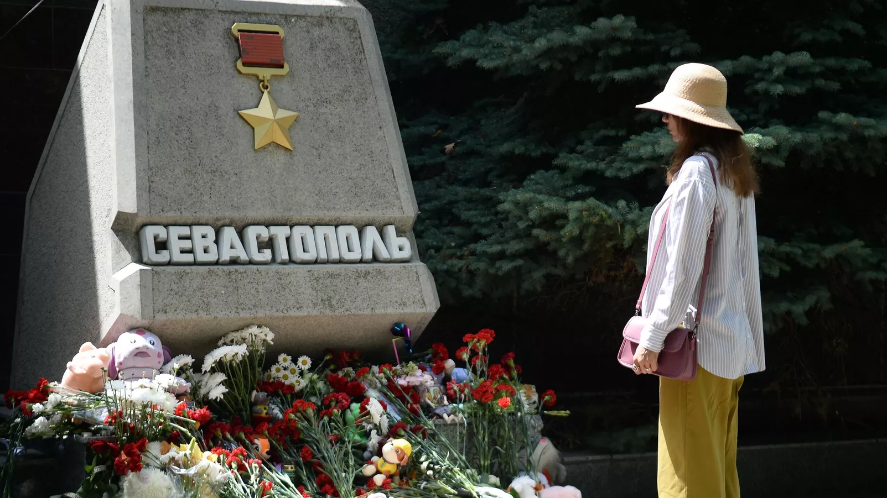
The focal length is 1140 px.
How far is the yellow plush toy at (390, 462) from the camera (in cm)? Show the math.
Opposite edges: (410, 443), (373, 483)
Actual size ≈ 26.1 cm
Size in pixels = √((410 − 373)² + (483 − 443)²) = 54 px
Depth = focal length × actual size / size in pixels = 1140 × 26.1 / 54 = 551.0 cm
